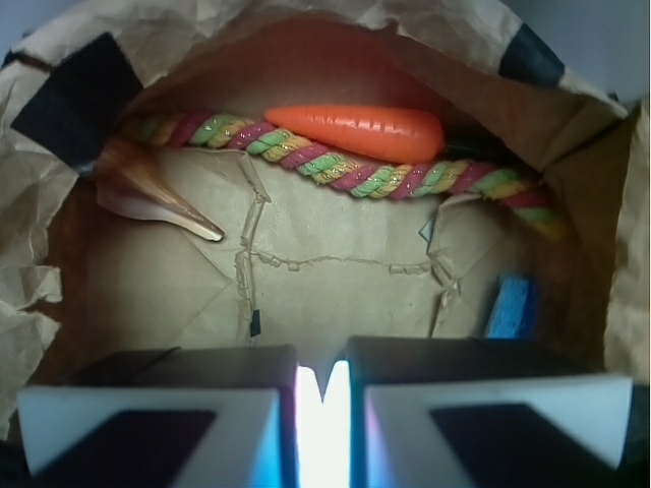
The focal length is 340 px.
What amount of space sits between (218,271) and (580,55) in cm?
28.5

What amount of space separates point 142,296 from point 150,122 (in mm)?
91

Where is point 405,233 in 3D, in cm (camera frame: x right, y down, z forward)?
(5.7, -0.9, 19.8)

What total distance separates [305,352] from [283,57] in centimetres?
15.0

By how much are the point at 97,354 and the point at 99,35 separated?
0.155m

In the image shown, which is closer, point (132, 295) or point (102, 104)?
point (102, 104)

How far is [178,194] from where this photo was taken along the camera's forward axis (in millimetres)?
172

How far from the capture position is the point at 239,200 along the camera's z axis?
7.32 inches

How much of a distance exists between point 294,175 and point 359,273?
0.068 metres

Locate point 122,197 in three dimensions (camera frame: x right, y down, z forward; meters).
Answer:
(-0.091, -0.025, 0.161)

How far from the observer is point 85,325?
0.175 meters

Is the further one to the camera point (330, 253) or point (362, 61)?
point (330, 253)

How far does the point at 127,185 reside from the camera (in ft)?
0.521

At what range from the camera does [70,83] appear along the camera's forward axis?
0.304ft

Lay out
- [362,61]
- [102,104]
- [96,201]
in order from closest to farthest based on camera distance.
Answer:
[102,104]
[362,61]
[96,201]

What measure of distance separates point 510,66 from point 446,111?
7.6 centimetres

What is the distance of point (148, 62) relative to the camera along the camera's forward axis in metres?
0.106

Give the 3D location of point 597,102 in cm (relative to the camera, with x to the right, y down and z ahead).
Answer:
(8.7, -4.4, 9.1)

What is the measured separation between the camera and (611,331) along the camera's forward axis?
0.365ft

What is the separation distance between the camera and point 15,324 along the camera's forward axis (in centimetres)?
9.4

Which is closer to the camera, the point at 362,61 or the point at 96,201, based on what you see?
the point at 362,61

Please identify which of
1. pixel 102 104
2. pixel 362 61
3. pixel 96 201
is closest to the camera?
pixel 102 104

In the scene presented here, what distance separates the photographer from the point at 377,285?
19.6cm
